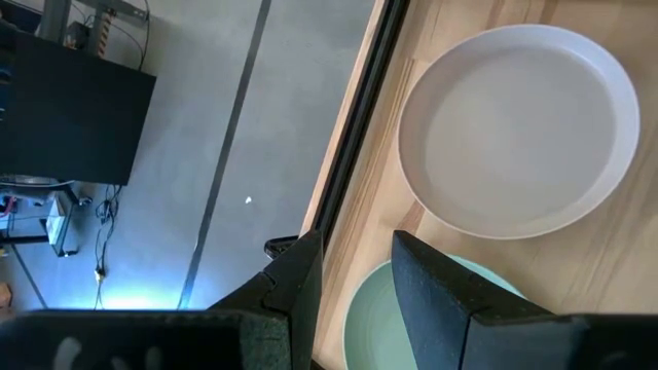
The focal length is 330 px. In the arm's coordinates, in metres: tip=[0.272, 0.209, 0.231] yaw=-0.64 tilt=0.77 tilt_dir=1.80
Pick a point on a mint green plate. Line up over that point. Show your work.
Mint green plate: pixel (377, 345)
Where the gripper would land: (497, 234)
Error right in the image ≈ -0.125 m
Error up in the image ≈ -0.119 m
Image right, in the arm's axes = (cos(yaw), sin(yaw)) = (cos(-0.64), sin(-0.64)) = (0.802, -0.597)
Image up, in the arm's axes = (-sin(yaw), cos(yaw)) = (0.597, 0.802)
Move = error right × image right + error up × image up = -0.125 × (0.802, -0.597) + (-0.119) × (0.597, 0.802) = (-0.171, -0.021) m
Target = tip + move = (0.272, 0.209) + (-0.171, -0.021) = (0.101, 0.188) m
Length of the move = √((-0.171)² + (-0.021)²) = 0.172 m
Lined up before the move (within 0.02 m)? 0.172 ≥ 0.02, so no
